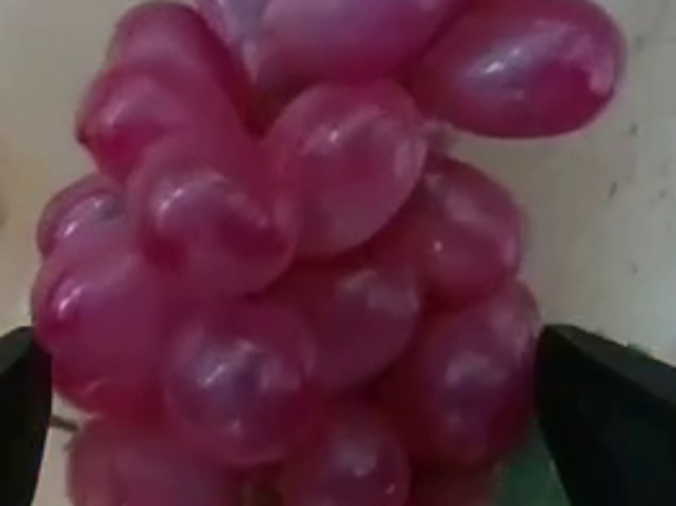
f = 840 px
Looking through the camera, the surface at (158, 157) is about 85 mm away.
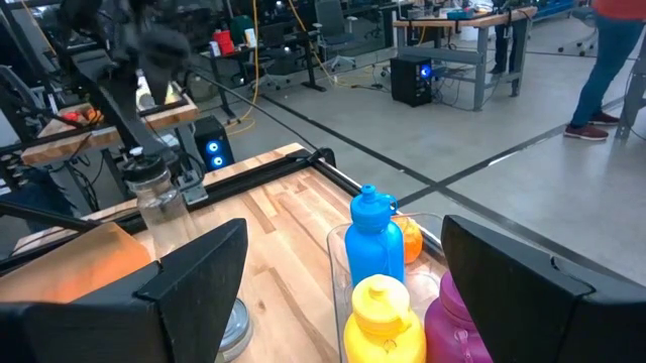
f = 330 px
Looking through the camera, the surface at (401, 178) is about 2477 mm away.
